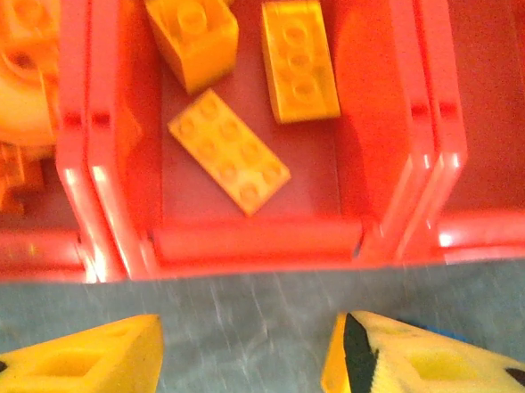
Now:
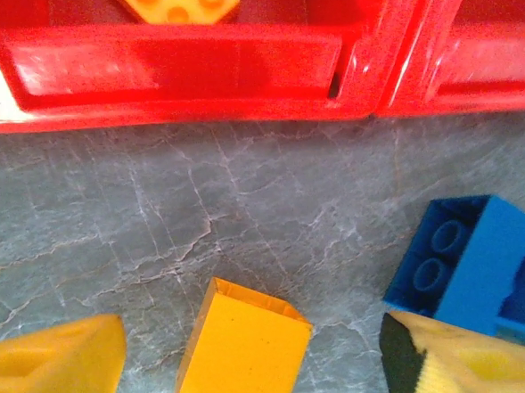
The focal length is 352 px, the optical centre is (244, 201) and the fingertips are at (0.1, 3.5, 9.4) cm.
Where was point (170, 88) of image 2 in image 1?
[251, 253]
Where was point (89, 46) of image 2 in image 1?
[204, 234]
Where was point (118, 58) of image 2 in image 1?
[220, 238]
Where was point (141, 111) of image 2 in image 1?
[231, 266]
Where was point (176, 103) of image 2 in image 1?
[254, 260]
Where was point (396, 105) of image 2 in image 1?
[402, 258]
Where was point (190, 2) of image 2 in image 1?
[258, 179]
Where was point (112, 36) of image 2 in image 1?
[218, 227]
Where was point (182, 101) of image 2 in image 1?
[257, 259]
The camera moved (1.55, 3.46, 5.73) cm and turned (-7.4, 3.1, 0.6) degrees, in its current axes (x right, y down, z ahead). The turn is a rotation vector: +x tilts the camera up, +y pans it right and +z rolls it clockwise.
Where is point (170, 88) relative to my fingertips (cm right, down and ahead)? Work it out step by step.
Same point in image 1: (251, 253)
Lens distortion: small
Without the rotation = (251, 253) rotated by (7.4, -3.1, -0.6) degrees = (232, 207)
Parallax in y = 207 - 88 = 119 px
Pixels from centre = 207 - 201 = 6 px
Depth = (focal length * move down - pixels from centre * move ahead) / parallax = (352 * 3.46 - 6 * 5.73) / 119 = (1217.92 - 34.38) / 119 = 1183.54 / 119 = 9.9 cm
Right of the camera = (x - centre x) * depth / focal length = (170 - 244) * 9.9 / 352 = -2.1 cm
Down from the camera = (y - centre y) * depth / focal length = (88 - 201) * 9.9 / 352 = -3.2 cm
From the fingertips = (right, down, depth) - fingertips = (-2.1, -3.2, 9.9) - (0.1, 3.5, 9.4) = (-2.2, -6.7, 0.5) cm
If I closed now, would that point be between the fingertips? no
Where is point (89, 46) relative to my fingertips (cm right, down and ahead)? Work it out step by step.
Same point in image 1: (204, 234)
Lens distortion: small
Without the rotation = (204, 234) rotated by (7.4, -3.1, -0.6) degrees = (185, 189)
Parallax in y = 189 - 46 = 143 px
Pixels from centre = 189 - 201 = -12 px
Depth = (focal length * move down - pixels from centre * move ahead) / parallax = (352 * 3.46 - (-12) * 5.73) / 143 = (1217.92 - (-68.76)) / 143 = 1286.68 / 143 = 9.0 cm
Right of the camera = (x - centre x) * depth / focal length = (89 - 244) * 9.0 / 352 = -4.0 cm
Down from the camera = (y - centre y) * depth / focal length = (46 - 201) * 9.0 / 352 = -4.0 cm
From the fingertips = (right, down, depth) - fingertips = (-4.0, -4.0, 9.0) - (0.1, 3.5, 9.4) = (-4.1, -7.5, -0.4) cm
If I closed now, would that point be between the fingertips? no
